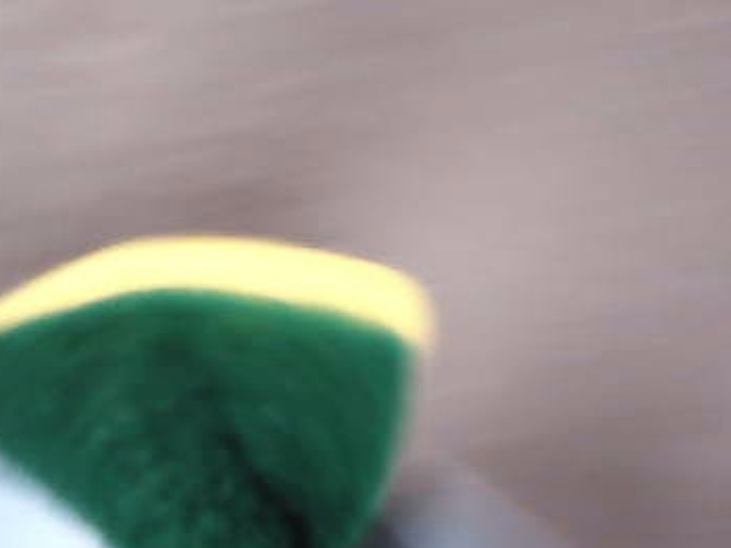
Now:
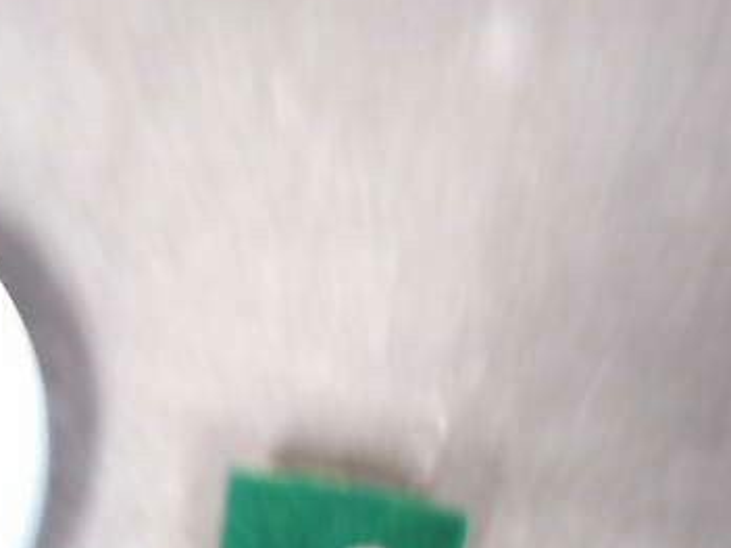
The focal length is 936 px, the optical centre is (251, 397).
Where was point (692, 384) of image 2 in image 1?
out of view
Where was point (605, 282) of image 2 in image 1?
out of view
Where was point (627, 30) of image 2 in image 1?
out of view
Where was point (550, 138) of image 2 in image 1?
out of view
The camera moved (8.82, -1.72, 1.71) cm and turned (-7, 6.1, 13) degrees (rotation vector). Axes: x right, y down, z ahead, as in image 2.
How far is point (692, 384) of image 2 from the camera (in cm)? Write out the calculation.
Match in image 1: out of view, so can't triangulate
Depth: about 28.5 cm
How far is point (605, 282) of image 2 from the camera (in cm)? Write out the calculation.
Match in image 1: out of view, so can't triangulate
Depth: about 29.7 cm
